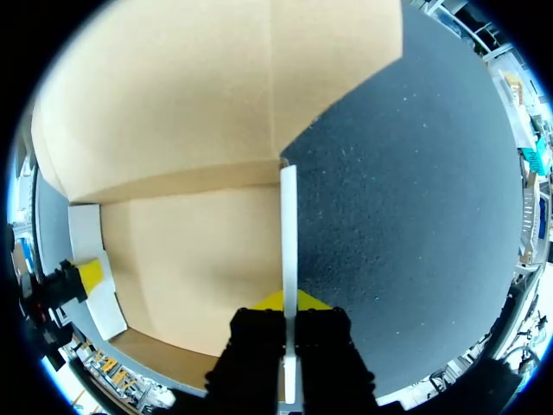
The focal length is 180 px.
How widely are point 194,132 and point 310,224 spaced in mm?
98

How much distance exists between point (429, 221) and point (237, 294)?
151mm

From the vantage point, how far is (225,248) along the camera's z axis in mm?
108

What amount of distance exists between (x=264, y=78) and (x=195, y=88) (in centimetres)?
5.3

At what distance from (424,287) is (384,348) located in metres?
0.068

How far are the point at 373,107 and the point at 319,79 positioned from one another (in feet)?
0.142

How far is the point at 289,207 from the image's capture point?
2.56 inches

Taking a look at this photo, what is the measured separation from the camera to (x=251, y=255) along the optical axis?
0.108m

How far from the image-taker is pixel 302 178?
0.342ft

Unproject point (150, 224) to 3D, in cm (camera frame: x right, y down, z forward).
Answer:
(-10.1, 0.2, 10.5)

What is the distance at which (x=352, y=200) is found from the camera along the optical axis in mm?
106

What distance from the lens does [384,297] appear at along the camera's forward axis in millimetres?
114

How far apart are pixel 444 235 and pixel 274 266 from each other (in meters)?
0.141

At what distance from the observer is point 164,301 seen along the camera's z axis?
0.346ft

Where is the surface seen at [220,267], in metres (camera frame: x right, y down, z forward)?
(-0.044, 0.030, 0.109)

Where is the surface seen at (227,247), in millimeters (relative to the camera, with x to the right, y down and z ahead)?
(-38, 16, 108)

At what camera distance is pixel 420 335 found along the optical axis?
0.121 meters

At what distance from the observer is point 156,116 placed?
0.097 metres
